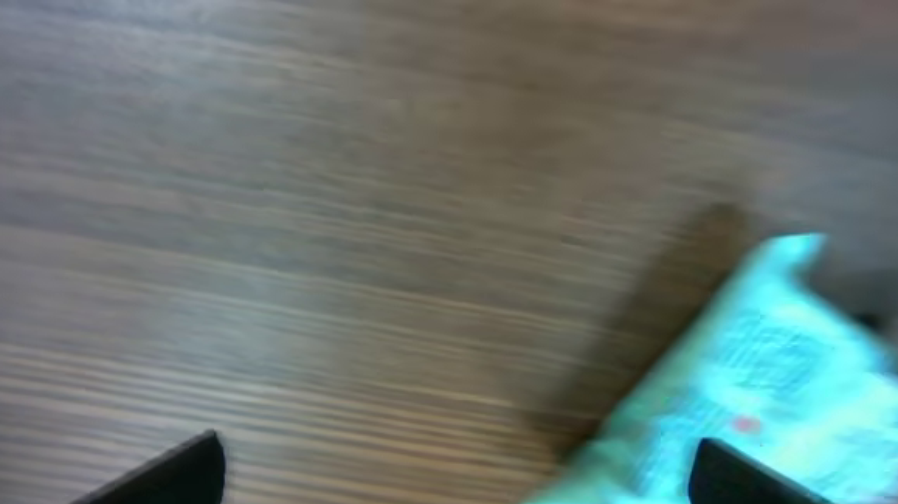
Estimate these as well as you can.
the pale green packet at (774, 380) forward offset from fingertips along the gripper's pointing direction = 4 centimetres
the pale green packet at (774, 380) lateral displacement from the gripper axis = Right by 9 centimetres
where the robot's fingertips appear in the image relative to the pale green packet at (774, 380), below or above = Below
